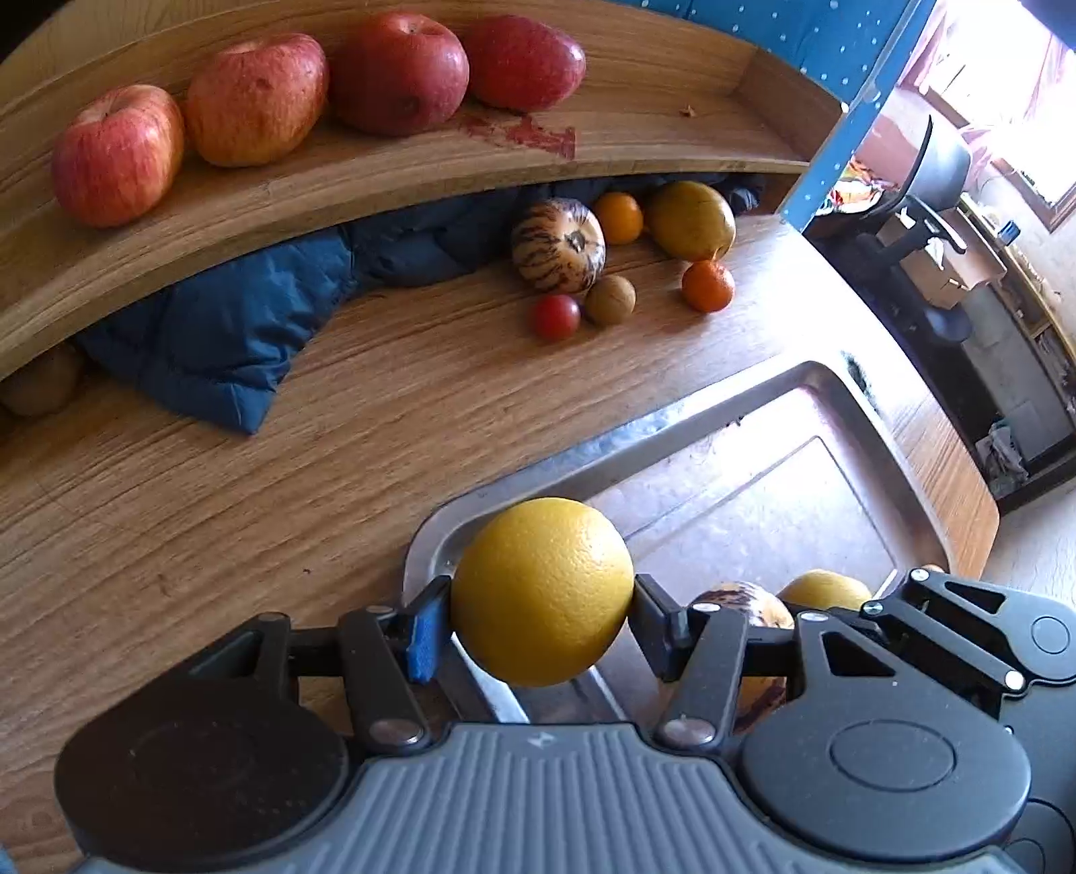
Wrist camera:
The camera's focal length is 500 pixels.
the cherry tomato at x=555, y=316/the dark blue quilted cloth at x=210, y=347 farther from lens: the cherry tomato
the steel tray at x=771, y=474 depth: 25.2 centimeters
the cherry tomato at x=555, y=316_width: 2.5 centimeters
